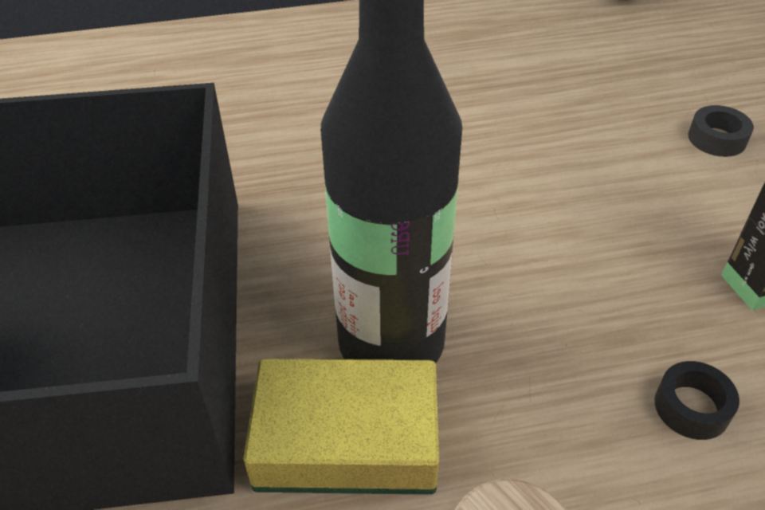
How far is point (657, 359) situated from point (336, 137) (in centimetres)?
28.7

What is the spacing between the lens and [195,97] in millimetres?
557

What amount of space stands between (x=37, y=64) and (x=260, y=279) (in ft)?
1.302

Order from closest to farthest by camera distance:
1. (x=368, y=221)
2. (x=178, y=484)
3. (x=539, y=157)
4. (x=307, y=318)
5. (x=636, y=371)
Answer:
(x=368, y=221) → (x=178, y=484) → (x=636, y=371) → (x=307, y=318) → (x=539, y=157)

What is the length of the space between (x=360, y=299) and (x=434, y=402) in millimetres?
77

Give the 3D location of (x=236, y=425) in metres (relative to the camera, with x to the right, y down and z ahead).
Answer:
(-0.095, 0.111, 0.498)

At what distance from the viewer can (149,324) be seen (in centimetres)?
55.2

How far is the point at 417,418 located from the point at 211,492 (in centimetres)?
13.2

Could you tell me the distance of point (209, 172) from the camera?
0.487 metres

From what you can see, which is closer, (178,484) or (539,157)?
(178,484)

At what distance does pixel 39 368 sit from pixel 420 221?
29.5 centimetres

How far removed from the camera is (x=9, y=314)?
1.836 ft

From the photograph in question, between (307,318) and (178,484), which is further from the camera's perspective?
(307,318)

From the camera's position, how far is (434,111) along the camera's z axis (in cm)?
38.2

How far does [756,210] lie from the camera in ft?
1.735

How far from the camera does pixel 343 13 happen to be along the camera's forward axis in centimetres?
85.8

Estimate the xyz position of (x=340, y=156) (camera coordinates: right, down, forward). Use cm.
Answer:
(-2.1, -5.0, 39.2)

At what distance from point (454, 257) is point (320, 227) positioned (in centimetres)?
11.2

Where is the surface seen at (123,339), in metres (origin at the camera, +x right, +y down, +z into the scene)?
(-0.183, 0.060, 0.543)

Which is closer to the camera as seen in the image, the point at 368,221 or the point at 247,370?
the point at 368,221

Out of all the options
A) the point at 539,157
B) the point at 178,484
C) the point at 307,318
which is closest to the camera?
the point at 178,484

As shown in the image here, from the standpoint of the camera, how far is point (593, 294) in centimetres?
57.2

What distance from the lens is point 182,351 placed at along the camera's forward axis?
1.757 feet
